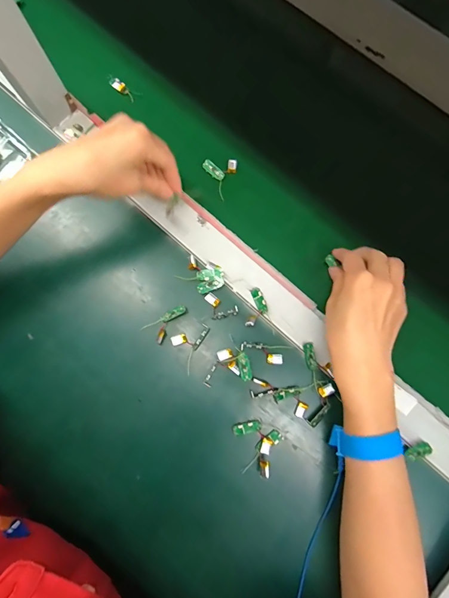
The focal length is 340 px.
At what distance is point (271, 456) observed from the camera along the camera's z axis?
335mm

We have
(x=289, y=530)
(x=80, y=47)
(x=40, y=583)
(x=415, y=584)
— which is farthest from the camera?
(x=80, y=47)

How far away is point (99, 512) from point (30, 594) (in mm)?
134

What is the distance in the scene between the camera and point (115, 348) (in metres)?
0.36

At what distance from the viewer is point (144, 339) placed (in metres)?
0.36

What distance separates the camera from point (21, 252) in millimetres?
380

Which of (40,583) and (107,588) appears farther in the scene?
(107,588)

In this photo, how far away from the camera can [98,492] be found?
1.070 feet

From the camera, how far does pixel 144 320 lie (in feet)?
1.19

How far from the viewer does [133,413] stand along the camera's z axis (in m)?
0.34

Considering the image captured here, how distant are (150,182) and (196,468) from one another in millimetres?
286

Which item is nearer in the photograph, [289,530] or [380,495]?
[380,495]

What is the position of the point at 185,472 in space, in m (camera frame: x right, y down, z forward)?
(-0.038, 0.172, 0.333)

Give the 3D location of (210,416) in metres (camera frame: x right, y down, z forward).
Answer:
(-0.014, 0.119, 0.343)

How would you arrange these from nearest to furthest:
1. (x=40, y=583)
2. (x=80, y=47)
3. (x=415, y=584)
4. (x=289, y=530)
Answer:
(x=40, y=583), (x=415, y=584), (x=289, y=530), (x=80, y=47)

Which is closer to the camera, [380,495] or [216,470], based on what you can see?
[380,495]

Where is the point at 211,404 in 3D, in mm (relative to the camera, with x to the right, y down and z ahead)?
(-14, 108, 345)

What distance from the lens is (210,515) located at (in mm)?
324

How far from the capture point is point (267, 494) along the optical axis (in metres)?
0.33

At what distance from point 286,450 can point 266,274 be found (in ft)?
0.60

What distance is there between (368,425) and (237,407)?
0.403 ft

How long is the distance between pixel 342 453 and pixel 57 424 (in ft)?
0.91

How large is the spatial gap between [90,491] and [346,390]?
261 mm
